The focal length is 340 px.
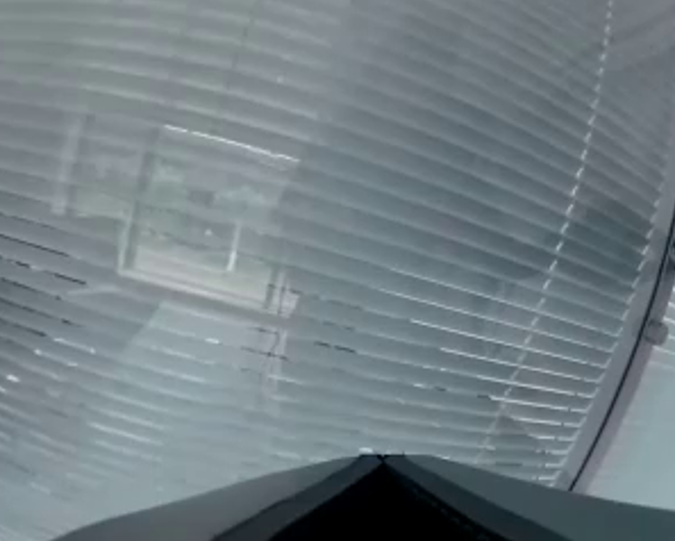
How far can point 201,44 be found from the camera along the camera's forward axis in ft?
0.850

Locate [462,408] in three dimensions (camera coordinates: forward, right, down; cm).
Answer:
(33.1, 13.1, 14.6)

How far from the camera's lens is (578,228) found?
31.9 cm

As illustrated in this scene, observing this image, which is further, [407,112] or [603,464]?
[603,464]

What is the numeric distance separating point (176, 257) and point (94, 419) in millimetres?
190

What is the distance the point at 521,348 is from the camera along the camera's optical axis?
33.0cm

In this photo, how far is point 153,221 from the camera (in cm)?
27.7

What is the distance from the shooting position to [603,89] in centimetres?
29.8

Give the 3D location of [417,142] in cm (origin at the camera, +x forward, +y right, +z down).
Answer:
(29.0, 6.9, -11.5)

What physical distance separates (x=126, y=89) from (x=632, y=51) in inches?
21.60

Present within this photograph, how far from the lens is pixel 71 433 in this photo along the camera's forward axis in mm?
291

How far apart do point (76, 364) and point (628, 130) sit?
2.113ft

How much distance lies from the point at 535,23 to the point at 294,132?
276mm

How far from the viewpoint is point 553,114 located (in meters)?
0.298

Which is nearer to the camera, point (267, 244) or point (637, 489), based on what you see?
point (267, 244)

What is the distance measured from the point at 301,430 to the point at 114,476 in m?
0.214

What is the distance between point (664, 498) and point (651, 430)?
0.250m

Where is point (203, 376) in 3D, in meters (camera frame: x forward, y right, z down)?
(0.299, -0.124, 0.095)

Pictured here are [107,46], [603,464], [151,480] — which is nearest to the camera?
[107,46]

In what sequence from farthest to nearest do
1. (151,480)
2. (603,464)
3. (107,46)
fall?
1. (603,464)
2. (151,480)
3. (107,46)

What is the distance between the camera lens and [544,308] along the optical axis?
12.87 inches

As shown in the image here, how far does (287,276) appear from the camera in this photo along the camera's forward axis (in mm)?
295

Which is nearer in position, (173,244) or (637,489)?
(173,244)
